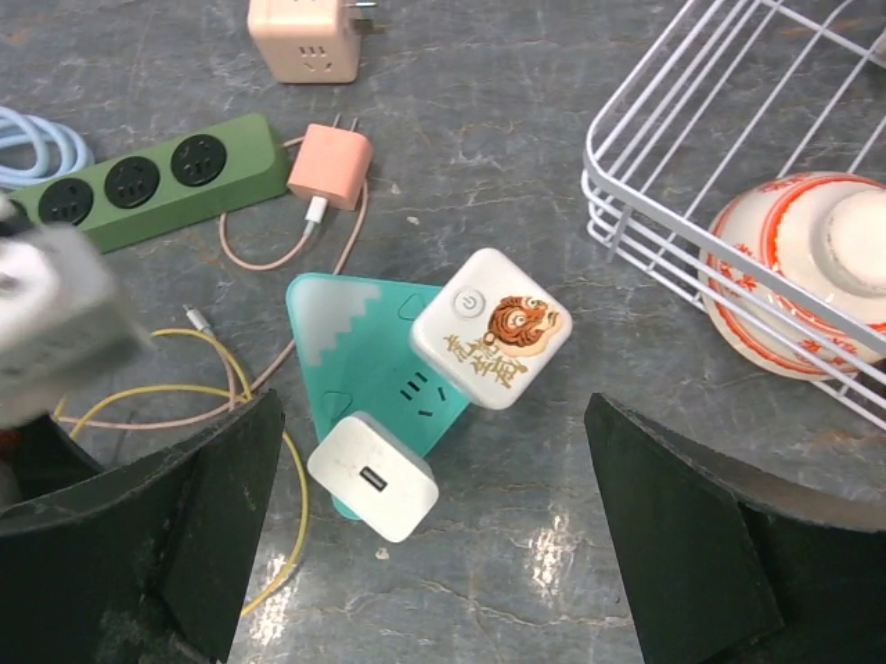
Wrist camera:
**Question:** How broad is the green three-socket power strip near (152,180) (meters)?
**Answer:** 0.052 m

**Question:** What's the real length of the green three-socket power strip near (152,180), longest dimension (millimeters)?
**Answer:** 149 mm

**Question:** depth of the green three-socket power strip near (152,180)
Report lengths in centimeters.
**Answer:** 33.6 cm

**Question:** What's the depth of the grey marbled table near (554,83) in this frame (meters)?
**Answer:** 0.364 m

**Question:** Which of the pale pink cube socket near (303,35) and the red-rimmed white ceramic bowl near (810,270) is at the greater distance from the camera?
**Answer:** The pale pink cube socket

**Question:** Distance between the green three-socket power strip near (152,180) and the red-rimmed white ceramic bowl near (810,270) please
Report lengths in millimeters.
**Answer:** 369 mm

